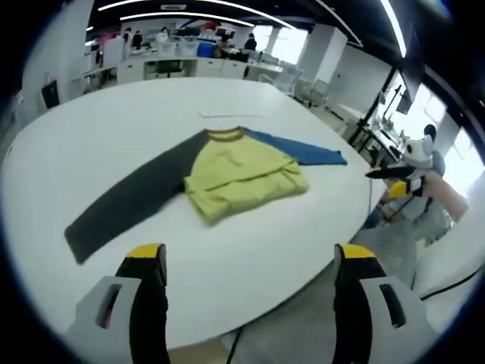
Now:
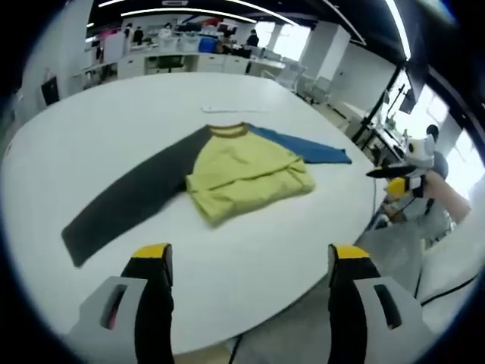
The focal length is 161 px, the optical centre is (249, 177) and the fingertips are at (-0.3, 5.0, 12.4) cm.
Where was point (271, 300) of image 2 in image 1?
[267, 295]
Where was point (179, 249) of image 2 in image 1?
[177, 247]
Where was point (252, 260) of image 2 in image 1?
[247, 257]
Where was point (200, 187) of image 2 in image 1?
[198, 188]
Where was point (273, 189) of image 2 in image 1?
[268, 190]
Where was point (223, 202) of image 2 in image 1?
[219, 203]
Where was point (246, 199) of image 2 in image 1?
[241, 199]
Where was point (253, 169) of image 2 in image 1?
[248, 171]
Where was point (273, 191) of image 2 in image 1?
[267, 191]
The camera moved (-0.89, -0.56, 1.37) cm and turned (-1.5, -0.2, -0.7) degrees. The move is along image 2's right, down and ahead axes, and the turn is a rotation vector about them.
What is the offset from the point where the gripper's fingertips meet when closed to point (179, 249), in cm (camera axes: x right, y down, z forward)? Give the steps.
Same point in image 1: (177, 247)
Lens distortion: too large to triangulate
Estimated depth ≈ 21.7 cm
Right of the camera ≈ -10.8 cm
Down from the camera ≈ 11.1 cm
From the fingertips = (right, down, depth) - fingertips = (-10.8, 11.1, 21.7) - (-0.3, 5.0, 12.4) = (-10.5, 6.1, 9.3) cm
Would closing now pinch that exact spot? no
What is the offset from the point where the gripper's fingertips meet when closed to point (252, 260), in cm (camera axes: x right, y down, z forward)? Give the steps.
Same point in image 1: (247, 257)
Lens distortion: small
With the camera's turn undone = (247, 257) rotated by (1.5, 0.2, 0.7) degrees = (247, 252)
Parallax in y = 252 - 260 = -8 px, too small to triangulate
Estimated depth ≈ 23.8 cm
Right of the camera ≈ 0.6 cm
Down from the camera ≈ 13.5 cm
From the fingertips = (right, down, depth) - fingertips = (0.6, 13.5, 23.8) - (-0.3, 5.0, 12.4) = (0.9, 8.5, 11.4) cm
Would closing now pinch that exact spot? no
